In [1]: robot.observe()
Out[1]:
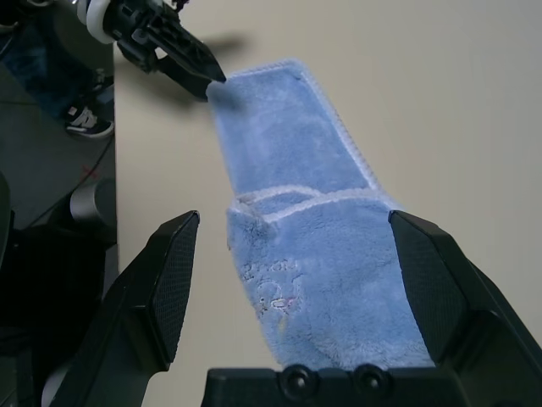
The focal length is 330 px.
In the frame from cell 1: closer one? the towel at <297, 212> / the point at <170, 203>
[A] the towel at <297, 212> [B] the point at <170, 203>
A
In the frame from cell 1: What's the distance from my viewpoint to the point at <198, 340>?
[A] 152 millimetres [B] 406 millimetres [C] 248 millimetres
C
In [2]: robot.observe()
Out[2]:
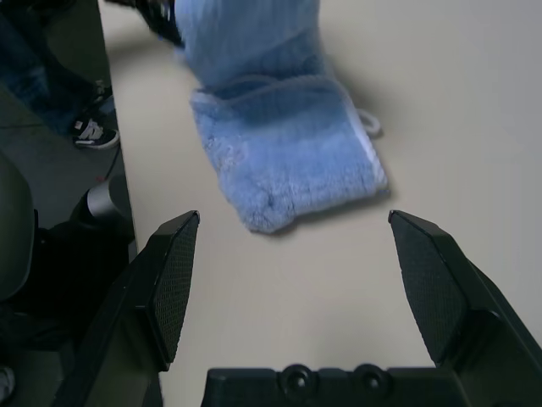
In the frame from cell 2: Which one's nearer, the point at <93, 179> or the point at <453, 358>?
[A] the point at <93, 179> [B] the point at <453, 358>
B
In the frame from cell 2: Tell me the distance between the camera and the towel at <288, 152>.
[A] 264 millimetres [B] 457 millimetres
A
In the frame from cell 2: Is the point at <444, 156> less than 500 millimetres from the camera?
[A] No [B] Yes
B
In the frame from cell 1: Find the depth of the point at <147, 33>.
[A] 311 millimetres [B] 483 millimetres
A
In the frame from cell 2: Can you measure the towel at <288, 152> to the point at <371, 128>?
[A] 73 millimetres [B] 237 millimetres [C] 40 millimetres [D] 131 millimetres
A
